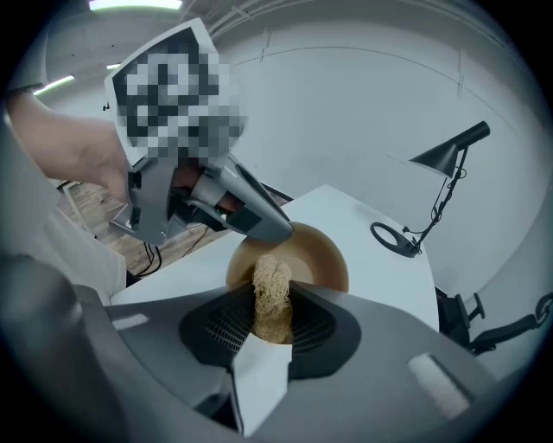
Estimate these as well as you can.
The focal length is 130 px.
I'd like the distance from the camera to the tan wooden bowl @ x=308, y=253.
146 millimeters, roughly.

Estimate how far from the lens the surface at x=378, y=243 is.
363 millimeters.

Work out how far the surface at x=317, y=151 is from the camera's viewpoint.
I'd estimate 1427 millimeters.

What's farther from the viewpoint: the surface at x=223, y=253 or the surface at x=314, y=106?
Farther: the surface at x=314, y=106

